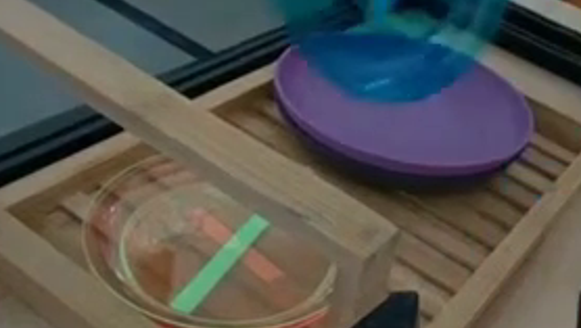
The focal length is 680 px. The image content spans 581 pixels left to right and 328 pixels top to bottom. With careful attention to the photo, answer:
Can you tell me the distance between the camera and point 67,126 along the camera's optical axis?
0.490 metres

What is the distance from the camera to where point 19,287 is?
38.2 centimetres

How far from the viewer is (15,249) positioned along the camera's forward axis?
0.377 m

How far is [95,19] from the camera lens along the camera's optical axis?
2.487 meters

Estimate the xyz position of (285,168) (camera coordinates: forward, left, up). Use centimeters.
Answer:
(22.1, 0.1, -0.1)

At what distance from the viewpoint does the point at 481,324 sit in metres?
0.391

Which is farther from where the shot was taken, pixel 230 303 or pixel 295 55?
pixel 295 55

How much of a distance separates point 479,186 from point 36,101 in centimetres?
162.6

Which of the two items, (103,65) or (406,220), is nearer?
(103,65)

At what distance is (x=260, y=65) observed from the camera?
1.959 feet

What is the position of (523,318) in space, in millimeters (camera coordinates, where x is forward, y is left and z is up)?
(396, -143, -95)

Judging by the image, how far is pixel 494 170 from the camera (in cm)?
46.5

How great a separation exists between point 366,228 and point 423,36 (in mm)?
134

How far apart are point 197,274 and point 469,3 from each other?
0.697ft

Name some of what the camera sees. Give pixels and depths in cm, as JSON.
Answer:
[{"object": "shelf", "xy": [130, 101], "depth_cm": 24.3}, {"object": "small red plate", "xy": [214, 253], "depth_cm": 41.5}, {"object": "purple plate", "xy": [402, 122], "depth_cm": 53.2}]

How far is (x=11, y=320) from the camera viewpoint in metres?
0.378

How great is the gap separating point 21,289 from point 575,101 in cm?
48.0

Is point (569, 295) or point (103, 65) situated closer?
point (103, 65)
